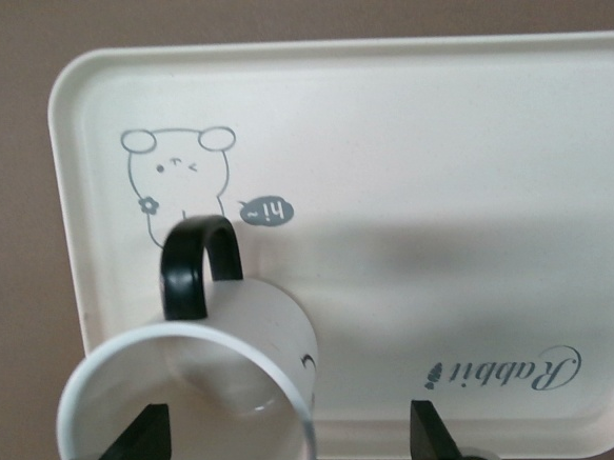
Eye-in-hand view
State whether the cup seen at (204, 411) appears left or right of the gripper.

I'm going with left.

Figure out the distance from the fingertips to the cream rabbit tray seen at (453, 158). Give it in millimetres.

Looks like 143 mm.

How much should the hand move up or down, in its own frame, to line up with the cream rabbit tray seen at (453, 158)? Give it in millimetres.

It's 108 mm up.

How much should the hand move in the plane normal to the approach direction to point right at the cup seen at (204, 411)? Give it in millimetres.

Move 53 mm left and 29 mm down.

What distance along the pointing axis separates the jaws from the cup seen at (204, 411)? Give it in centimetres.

It's 6.0 cm.

